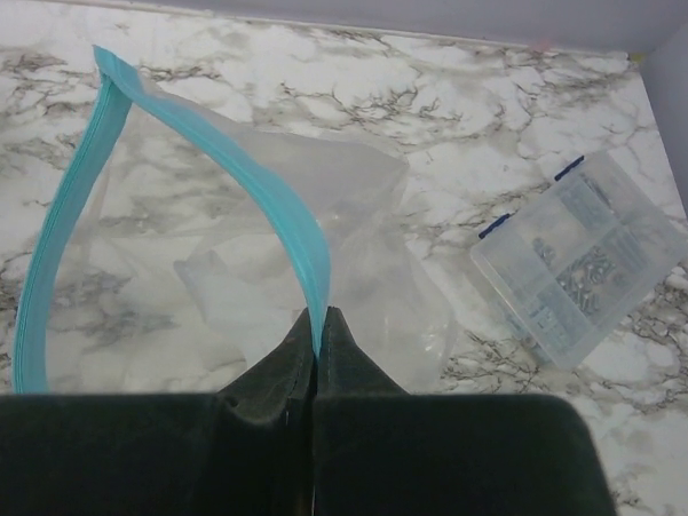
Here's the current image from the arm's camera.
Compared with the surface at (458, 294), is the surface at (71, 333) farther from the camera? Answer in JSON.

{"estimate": false}

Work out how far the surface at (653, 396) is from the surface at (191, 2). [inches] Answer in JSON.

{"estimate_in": 24}

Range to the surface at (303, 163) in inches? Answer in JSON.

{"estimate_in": 17}

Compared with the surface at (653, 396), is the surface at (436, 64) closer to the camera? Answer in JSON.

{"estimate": false}

